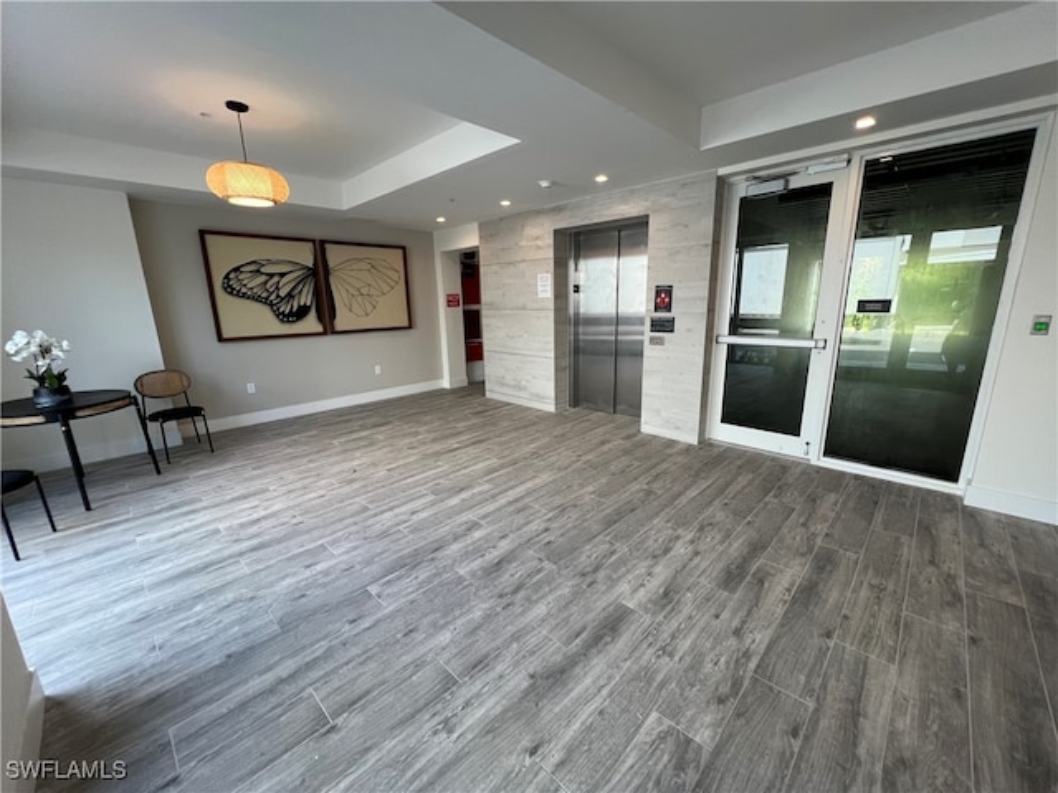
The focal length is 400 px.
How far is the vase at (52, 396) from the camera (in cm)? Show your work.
Endpoints: (33, 398), (71, 396)
Actual size ≈ 30.1 cm
Apparent size = sqrt((71 - 33)^2 + (398 - 396)^2) = 38 px
Distance = focal length * actual size / apparent size = 400 * 30.1 / 38 = 316.8 cm
